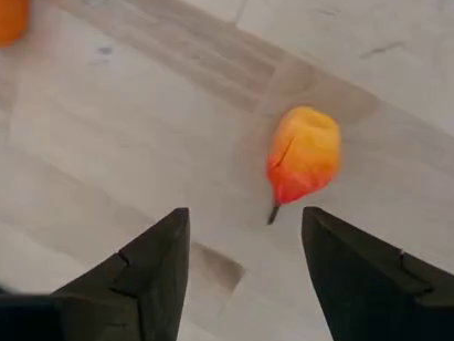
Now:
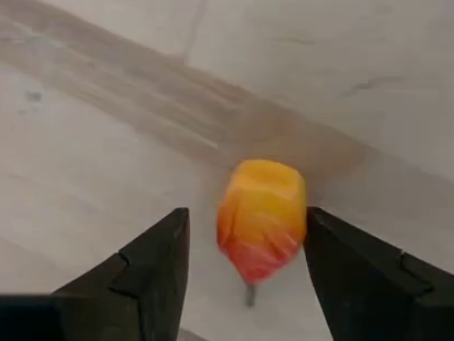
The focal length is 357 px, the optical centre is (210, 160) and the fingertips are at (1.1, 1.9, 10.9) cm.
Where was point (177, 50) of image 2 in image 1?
[230, 15]
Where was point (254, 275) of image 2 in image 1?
[288, 197]
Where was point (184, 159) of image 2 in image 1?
[230, 106]
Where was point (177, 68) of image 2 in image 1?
[228, 30]
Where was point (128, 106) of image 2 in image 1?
[186, 61]
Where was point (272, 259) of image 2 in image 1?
[308, 185]
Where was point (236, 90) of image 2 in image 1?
[276, 49]
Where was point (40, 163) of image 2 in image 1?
[104, 107]
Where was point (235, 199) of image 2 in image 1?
[289, 135]
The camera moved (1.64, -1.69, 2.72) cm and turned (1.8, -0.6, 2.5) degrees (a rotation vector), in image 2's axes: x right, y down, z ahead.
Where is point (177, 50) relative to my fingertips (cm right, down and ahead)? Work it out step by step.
Match in image 1: (230, 15)
Lens distortion: small
Corrected for the turn = (230, 15) rotated by (-1.8, 0.6, -2.5) degrees = (227, 27)
Shift in x = 227 - 177 = 50 px
Pixels from centre = 227 - 210 = 17 px
Depth = (focal length × move right - pixels from centre × move ahead) / shift = (357 × 1.64 - 17 × 2.72) / 50 = (585.48 - 46.24) / 50 = 539.24 / 50 = 10.8 cm
Right of the camera = (x - centre x) × depth / focal length = (177 - 210) × 10.8 / 357 = -1.0 cm
Down from the camera = (y - centre y) × depth / focal length = (50 - 160) × 10.8 / 357 = -3.3 cm
Offset = (right, down, depth) - fingertips = (-1.0, -3.3, 10.8) - (1.1, 1.9, 10.9) = (-2.1, -5.2, -0.1) cm
Would the fingertips close on that exact spot? no
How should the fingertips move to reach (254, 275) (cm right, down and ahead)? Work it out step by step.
Match in image 1: (288, 197)
Lens distortion: small
Corrected for the turn = (288, 197) rotated by (-1.8, 0.6, -2.5) degrees = (294, 205)
Shift in y = 205 - 275 = -70 px
Pixels from centre = 205 - 160 = 45 px
Depth = (focal length × move down - pixels from centre × move ahead) / shift = (357 × (-1.69) - 45 × 2.72) / (-70) = (-603.33 - 122.4) / (-70) = -725.73 / (-70) = 10.4 cm
Right of the camera = (x - centre x) × depth / focal length = (254 - 210) × 10.4 / 357 = 1.3 cm
Down from the camera = (y - centre y) × depth / focal length = (275 - 160) × 10.4 / 357 = 3.4 cm
Offset = (right, down, depth) - fingertips = (1.3, 3.4, 10.4) - (1.1, 1.9, 10.9) = (0.2, 1.5, -0.5) cm
Would the fingertips close on that exact spot? maybe
